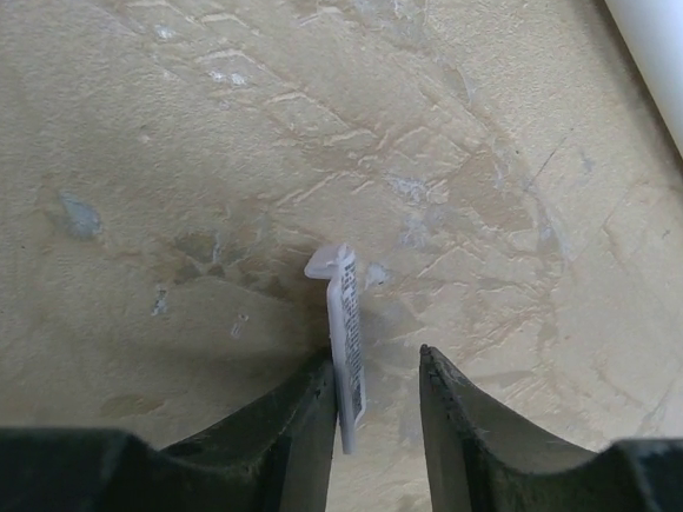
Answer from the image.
**Depth reading at pixel x=569, y=426? A rough figure will do.**
23 cm.

**If I'm looking through this camera, how far away is the tan tabletop located at x=108, y=157? A rough figure will do.**
11 cm.

**Camera-to-pixel x=538, y=194 range? A rough figure will do.**
17 cm.

**Does the camera see pixel x=177, y=407 at a greater distance than pixel x=399, y=473?**
No.

**Roughly how far is pixel x=351, y=94 from the tan tabletop located at x=108, y=157 in the actual scene? A rough figure will do.**
6 cm.

**Find the distance between pixel x=337, y=164 and the camera. A rough figure will do.**
13 cm.

